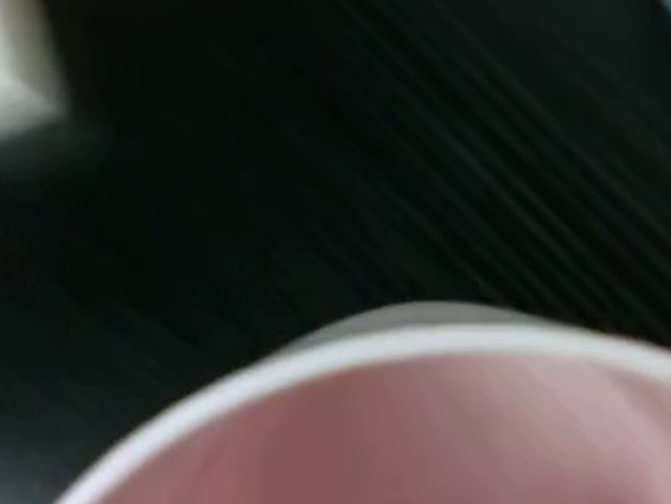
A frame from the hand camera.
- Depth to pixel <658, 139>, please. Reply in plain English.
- Somewhere near 0.269 m.
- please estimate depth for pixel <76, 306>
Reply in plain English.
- Looks like 0.299 m.
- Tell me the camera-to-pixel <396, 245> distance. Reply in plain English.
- Around 0.281 m.
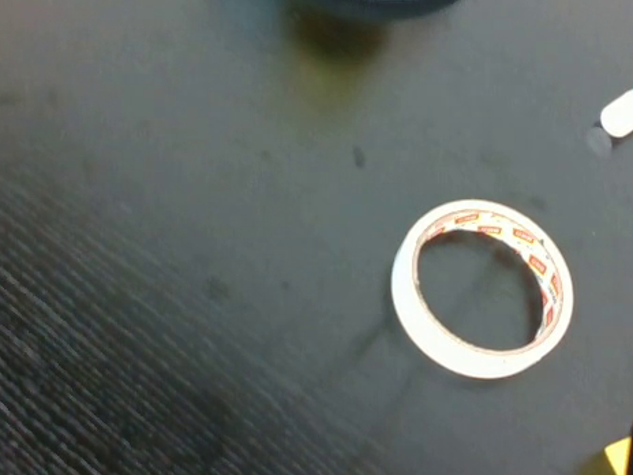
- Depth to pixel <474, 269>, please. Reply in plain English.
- Somewhere near 0.440 m.
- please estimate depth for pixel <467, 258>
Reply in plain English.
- Looks like 0.442 m.
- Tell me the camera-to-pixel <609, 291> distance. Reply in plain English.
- Around 0.457 m.
